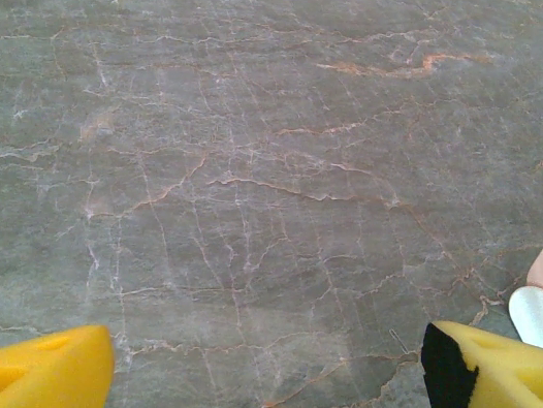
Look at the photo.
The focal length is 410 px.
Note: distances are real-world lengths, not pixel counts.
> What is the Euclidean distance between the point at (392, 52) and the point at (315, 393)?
~0.241 m
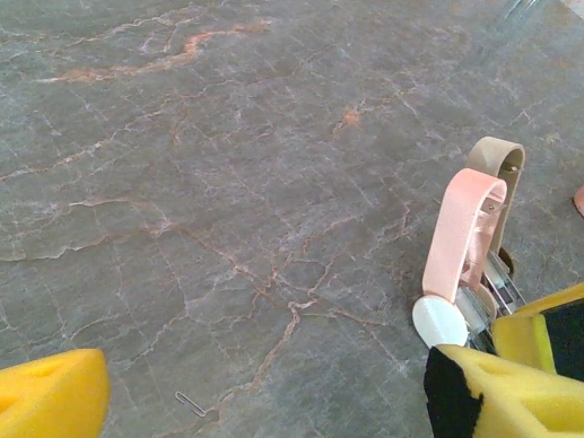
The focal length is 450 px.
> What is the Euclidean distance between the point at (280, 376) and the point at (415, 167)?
~0.171 m
